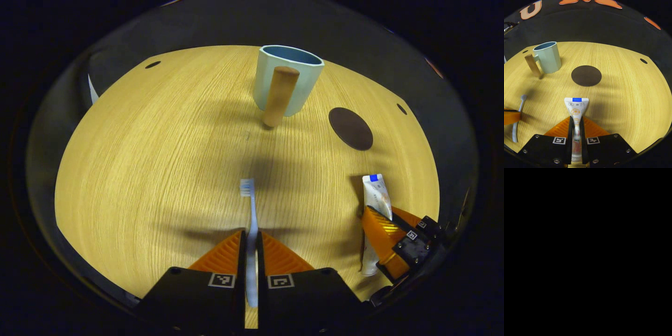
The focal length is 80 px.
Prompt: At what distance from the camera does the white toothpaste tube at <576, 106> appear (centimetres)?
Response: 13.6 cm

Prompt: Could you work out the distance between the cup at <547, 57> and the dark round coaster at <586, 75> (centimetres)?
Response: 12.3 cm

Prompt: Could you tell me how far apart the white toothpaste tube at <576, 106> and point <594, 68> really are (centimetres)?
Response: 14.8 cm

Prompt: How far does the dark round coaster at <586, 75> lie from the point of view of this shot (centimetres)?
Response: 20.8 cm

